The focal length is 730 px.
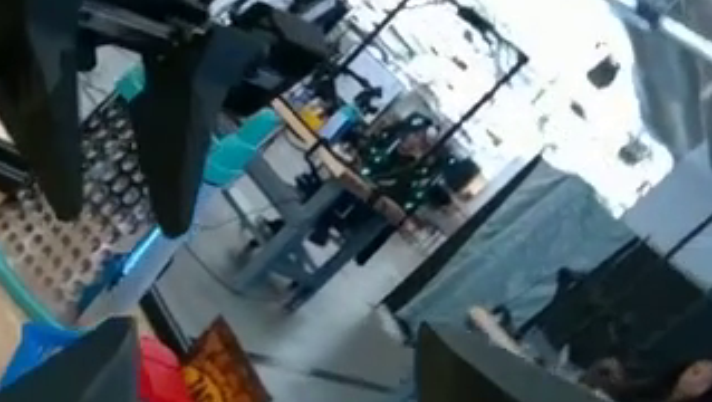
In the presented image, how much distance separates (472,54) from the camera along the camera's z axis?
180.85 inches

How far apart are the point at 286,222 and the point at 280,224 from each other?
0.233 meters

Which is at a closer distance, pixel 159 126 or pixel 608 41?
pixel 159 126

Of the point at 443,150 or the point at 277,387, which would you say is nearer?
the point at 277,387

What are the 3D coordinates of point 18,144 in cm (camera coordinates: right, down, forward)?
(-10.6, -1.8, 21.6)

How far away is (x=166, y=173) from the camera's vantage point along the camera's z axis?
0.821 ft

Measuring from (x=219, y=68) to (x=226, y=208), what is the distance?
4.015 m

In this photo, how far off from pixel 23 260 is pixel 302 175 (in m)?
3.319

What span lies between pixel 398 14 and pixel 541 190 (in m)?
1.364

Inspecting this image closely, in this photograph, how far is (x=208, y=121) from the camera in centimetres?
25.3

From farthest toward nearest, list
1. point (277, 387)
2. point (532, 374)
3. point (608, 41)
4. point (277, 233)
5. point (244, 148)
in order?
point (608, 41) > point (277, 233) > point (277, 387) > point (244, 148) > point (532, 374)

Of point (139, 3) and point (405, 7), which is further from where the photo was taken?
point (405, 7)

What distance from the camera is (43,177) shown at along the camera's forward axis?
21.0cm

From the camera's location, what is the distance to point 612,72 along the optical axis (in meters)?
4.556

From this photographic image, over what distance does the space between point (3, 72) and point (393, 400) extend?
3.413m

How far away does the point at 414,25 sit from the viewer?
462.8 centimetres

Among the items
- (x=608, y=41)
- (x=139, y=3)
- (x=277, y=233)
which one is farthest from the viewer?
(x=608, y=41)

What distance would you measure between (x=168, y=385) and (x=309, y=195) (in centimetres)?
337.1

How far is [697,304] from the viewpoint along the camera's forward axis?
3.867 m

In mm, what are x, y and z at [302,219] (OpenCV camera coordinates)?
(-283, 95, 3700)

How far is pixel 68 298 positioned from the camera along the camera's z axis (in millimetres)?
547

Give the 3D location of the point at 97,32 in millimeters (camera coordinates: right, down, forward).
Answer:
(-94, -62, 253)

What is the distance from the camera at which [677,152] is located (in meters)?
4.473
